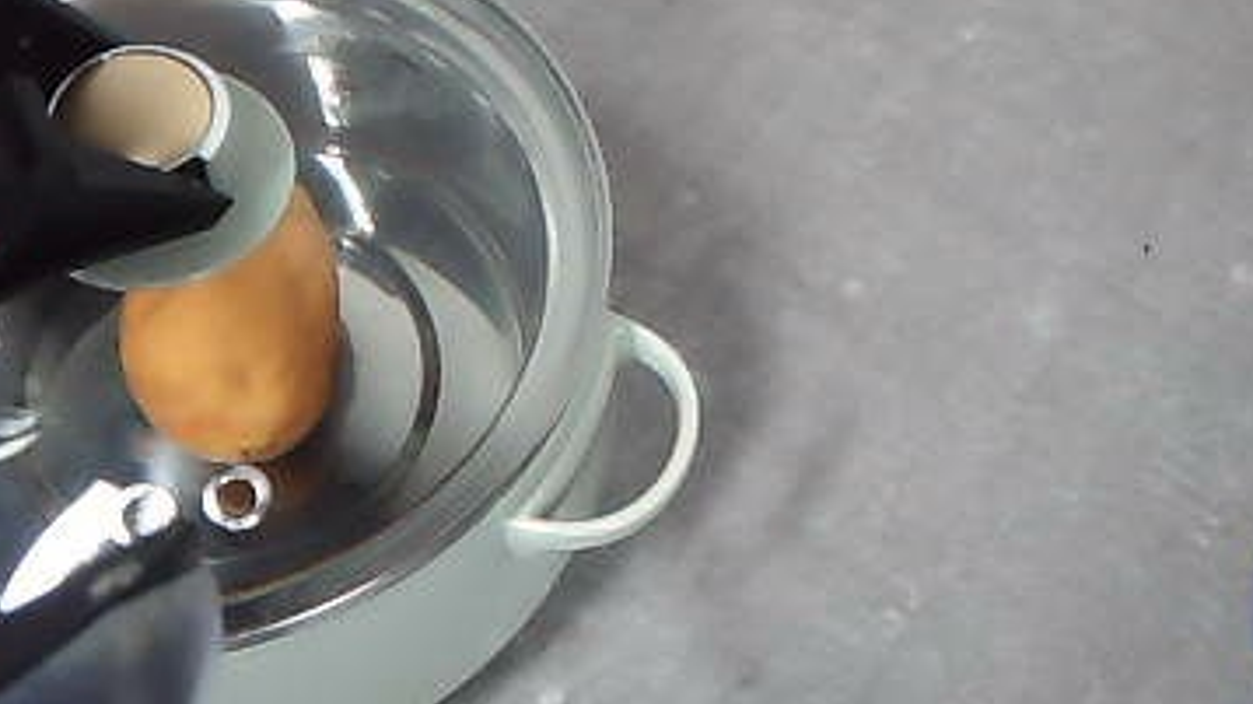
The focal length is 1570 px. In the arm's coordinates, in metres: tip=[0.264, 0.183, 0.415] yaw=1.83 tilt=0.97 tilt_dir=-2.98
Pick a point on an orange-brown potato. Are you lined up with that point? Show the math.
Orange-brown potato: at (232, 337)
Going straight down, the gripper lands: below the picture
Error right in the picture ~ -0.105 m
Error up in the picture ~ 0.180 m
Picture right, in the arm's axes = (cos(yaw), sin(yaw)) = (cos(1.83), sin(1.83)) = (-0.256, 0.967)
Picture up, in the arm's axes = (-sin(yaw), cos(yaw)) = (-0.967, -0.256)
Move = error right * picture right + error up * picture up = -0.105 * (-0.256, 0.967) + 0.180 * (-0.967, -0.256) = (-0.147, -0.148) m
Goal = tip + move = (0.264, 0.183) + (-0.147, -0.148) = (0.117, 0.035) m
Distance to move = sqrt((-0.147)**2 + (-0.148)**2) = 0.209 m
Lined up (within 0.02 m)? 0.209 >= 0.02, so no
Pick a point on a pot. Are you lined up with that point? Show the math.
Pot: at (348, 684)
Going straight down, the gripper lands: below the picture
Error right in the picture ~ -0.062 m
Error up in the picture ~ 0.090 m
Picture right, in the arm's axes = (cos(yaw), sin(yaw)) = (cos(1.83), sin(1.83)) = (-0.256, 0.967)
Picture up, in the arm's axes = (-sin(yaw), cos(yaw)) = (-0.967, -0.256)
Move = error right * picture right + error up * picture up = -0.062 * (-0.256, 0.967) + 0.090 * (-0.967, -0.256) = (-0.071, -0.083) m
Goal = tip + move = (0.264, 0.183) + (-0.071, -0.083) = (0.193, 0.100) m
Distance to move = sqrt((-0.071)**2 + (-0.083)**2) = 0.109 m
Lined up (within 0.02 m)? 0.109 >= 0.02, so no
